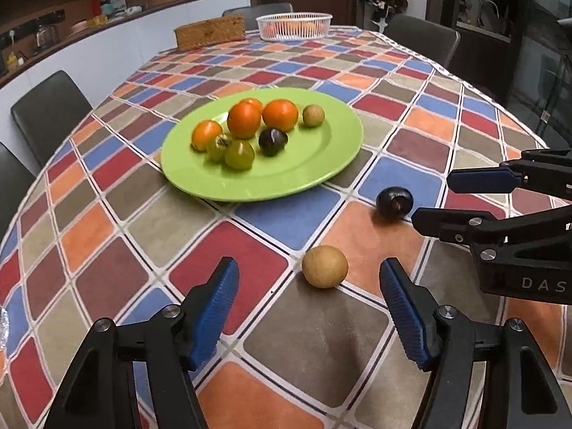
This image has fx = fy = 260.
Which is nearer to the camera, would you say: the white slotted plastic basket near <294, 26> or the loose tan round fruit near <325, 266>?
loose tan round fruit
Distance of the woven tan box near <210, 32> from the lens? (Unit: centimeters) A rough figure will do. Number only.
72
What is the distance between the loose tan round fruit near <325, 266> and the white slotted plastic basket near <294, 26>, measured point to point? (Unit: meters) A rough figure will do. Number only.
0.81
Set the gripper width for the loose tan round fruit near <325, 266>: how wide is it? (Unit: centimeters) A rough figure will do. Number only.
3
